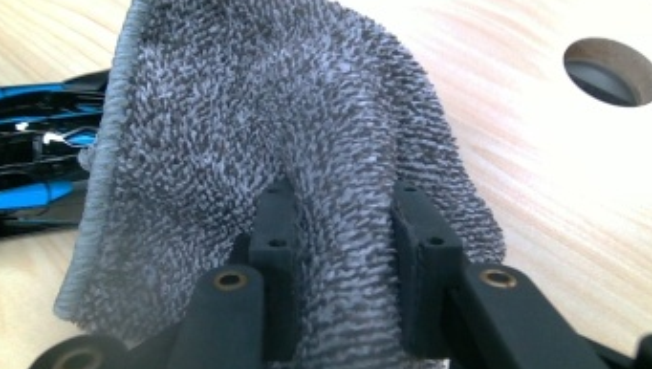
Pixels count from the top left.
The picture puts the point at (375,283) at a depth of 75 mm.
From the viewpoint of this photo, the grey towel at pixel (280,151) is 90 mm away.
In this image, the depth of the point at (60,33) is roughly 221 mm.
